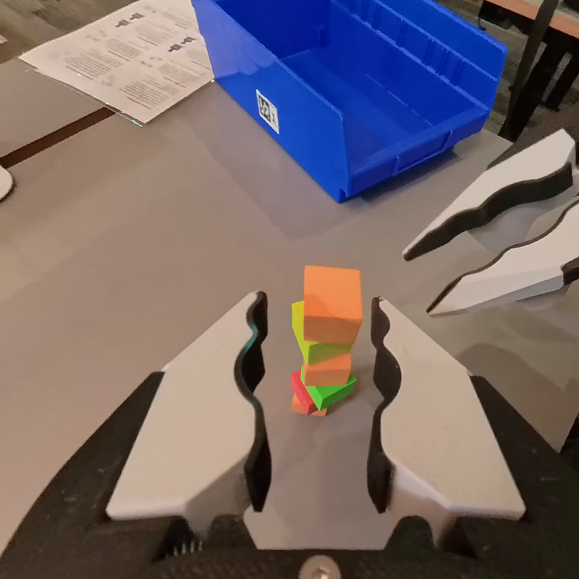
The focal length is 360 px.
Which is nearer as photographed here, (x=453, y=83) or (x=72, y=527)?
(x=72, y=527)

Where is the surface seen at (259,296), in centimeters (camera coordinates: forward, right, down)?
(13.5, -1.0, 0.4)

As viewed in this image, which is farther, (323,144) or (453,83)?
(453,83)

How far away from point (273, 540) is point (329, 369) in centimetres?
13.3

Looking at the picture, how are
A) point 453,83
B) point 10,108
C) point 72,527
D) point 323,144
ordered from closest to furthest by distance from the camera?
point 72,527
point 323,144
point 453,83
point 10,108

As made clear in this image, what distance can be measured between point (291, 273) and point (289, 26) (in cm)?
37.7

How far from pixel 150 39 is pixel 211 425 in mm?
642

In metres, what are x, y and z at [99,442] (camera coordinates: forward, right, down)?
(0.076, -0.039, 0.033)

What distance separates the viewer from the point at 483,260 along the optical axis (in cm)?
35.3

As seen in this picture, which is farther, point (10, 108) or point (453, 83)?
point (10, 108)

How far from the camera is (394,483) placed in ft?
0.210

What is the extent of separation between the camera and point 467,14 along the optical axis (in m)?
2.897

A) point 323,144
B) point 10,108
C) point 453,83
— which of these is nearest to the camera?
point 323,144

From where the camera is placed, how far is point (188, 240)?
371 mm

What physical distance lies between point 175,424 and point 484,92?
18.40 inches

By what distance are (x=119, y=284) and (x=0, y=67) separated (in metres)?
0.386

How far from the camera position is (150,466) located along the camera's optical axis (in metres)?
0.069

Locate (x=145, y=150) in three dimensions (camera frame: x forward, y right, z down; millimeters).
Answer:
(445, -156, -148)

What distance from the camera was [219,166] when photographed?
1.415ft

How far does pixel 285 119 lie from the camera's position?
0.401 meters

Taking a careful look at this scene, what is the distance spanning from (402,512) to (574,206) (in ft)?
0.557

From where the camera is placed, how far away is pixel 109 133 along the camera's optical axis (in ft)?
1.511

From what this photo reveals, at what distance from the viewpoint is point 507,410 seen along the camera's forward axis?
7.5 cm
